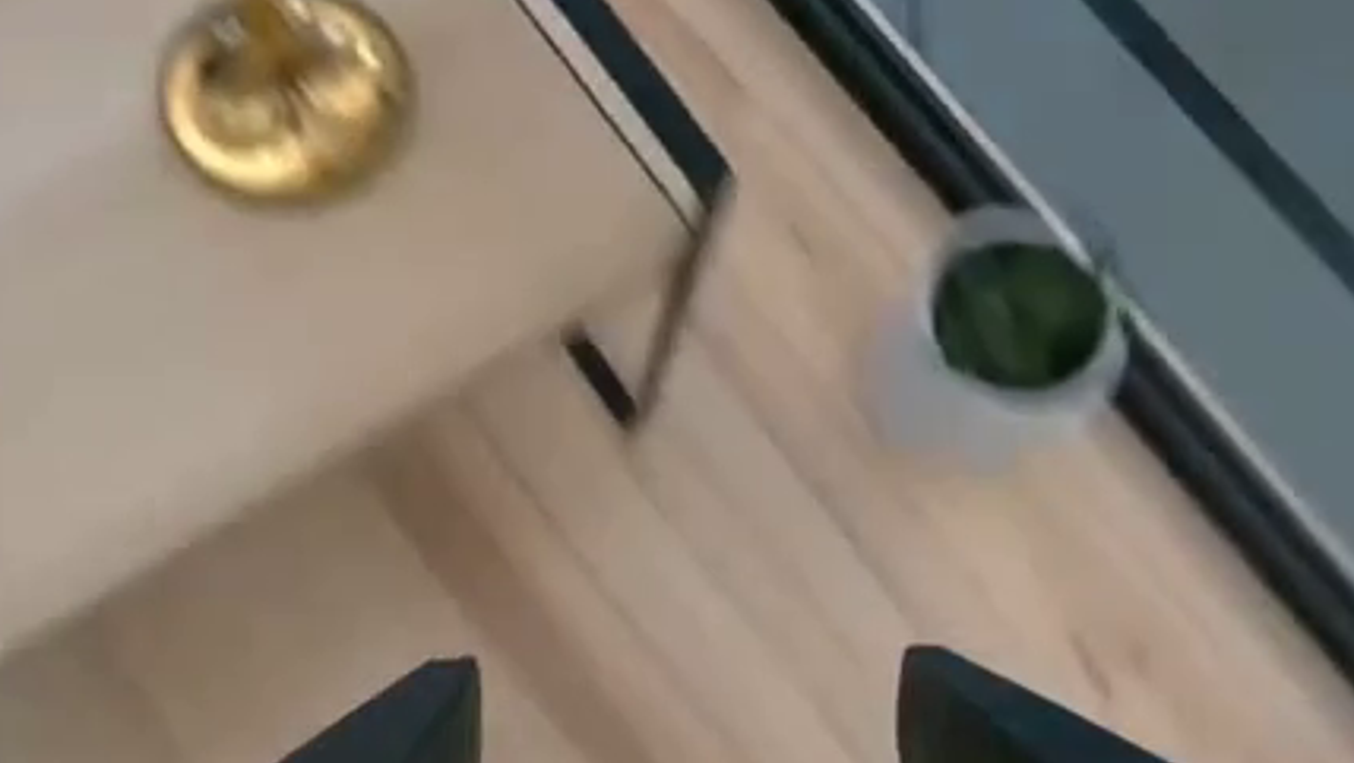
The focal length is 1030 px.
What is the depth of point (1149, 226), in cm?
145.7
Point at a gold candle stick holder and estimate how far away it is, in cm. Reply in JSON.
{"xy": [283, 68], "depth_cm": 26.7}
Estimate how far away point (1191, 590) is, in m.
0.423
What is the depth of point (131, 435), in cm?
25.9
